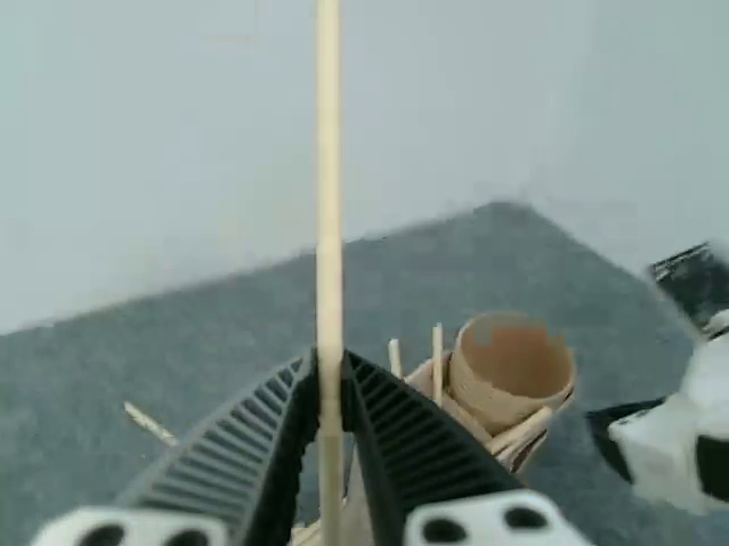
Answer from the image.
Checking: how far is the surface at (x=377, y=432) from my camera right now (inches)? 3.9in
Find the distance between the surface at (x=177, y=130) and the camera. [inches] 20.7in
Determine the additional camera distance of the surface at (x=179, y=231) over the surface at (x=47, y=161). [inches] 4.7in
Along the viewing direction, how far away is the surface at (x=480, y=211) (inches)? 29.1in
So how far away from us is the surface at (x=665, y=19) in this picture (inches)? 24.0in
